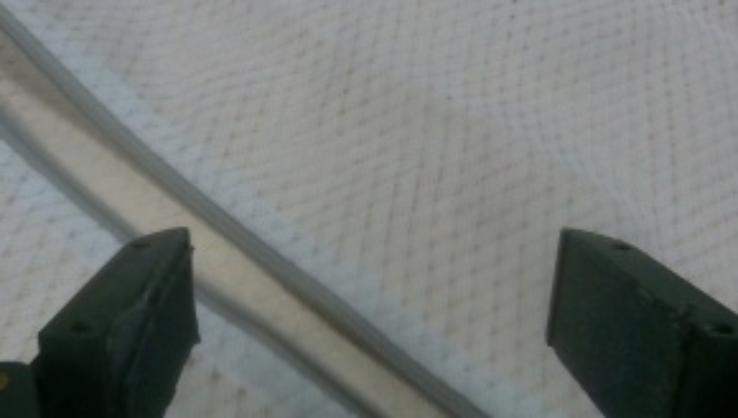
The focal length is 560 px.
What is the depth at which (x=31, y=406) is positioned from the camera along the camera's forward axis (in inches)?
2.11

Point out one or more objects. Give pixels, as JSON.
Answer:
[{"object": "zipper", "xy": [204, 263]}]

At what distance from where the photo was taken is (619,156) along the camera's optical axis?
17.9cm

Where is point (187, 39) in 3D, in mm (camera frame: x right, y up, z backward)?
(-59, 55, -177)

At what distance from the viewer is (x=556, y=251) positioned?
0.510ft

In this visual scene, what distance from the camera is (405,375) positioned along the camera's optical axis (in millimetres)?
134

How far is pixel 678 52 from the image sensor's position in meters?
0.21

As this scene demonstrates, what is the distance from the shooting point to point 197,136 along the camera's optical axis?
0.526 feet

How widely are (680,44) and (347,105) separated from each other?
12.6 cm

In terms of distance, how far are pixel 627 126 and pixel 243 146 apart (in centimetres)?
12.3

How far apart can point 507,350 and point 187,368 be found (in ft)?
0.26

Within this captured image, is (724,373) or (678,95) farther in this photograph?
(678,95)

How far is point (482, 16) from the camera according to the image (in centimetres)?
19.9

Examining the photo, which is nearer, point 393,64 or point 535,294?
point 535,294

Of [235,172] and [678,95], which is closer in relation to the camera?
[235,172]

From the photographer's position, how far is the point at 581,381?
95mm

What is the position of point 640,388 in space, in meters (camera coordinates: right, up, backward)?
(0.038, -0.025, -0.080)

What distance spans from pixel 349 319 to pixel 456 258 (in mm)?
34
